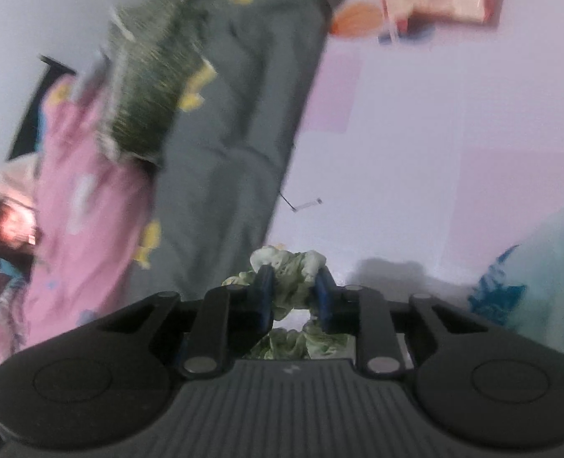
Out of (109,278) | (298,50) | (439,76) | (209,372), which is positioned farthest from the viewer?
(109,278)

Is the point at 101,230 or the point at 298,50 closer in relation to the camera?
the point at 298,50

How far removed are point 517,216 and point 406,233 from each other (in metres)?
0.088

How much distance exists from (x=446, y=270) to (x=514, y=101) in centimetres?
14.7

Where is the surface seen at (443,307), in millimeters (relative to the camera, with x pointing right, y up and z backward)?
(45, -23, -78)

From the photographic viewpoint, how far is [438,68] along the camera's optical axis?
227mm

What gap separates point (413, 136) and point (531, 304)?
165 mm

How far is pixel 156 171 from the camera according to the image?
0.460m

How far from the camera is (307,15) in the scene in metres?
0.294

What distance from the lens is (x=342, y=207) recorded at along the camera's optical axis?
0.263m

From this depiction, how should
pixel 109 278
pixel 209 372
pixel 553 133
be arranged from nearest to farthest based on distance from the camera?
pixel 209 372 < pixel 553 133 < pixel 109 278

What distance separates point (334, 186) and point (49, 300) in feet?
2.074

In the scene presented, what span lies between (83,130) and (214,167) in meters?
0.500

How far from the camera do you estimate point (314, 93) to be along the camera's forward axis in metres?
0.304

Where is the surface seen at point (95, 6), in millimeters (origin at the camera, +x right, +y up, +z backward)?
(-1476, 1666, -1608)

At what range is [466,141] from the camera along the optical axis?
204 mm

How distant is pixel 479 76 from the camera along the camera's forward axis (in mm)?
201

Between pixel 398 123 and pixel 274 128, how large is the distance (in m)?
0.123

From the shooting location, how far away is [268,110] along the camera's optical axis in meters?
0.306

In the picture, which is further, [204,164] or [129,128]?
[129,128]

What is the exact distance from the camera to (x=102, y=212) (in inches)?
15.66

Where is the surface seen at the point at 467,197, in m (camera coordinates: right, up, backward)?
(0.136, 0.021, -0.197)

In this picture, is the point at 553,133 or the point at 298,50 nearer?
the point at 553,133
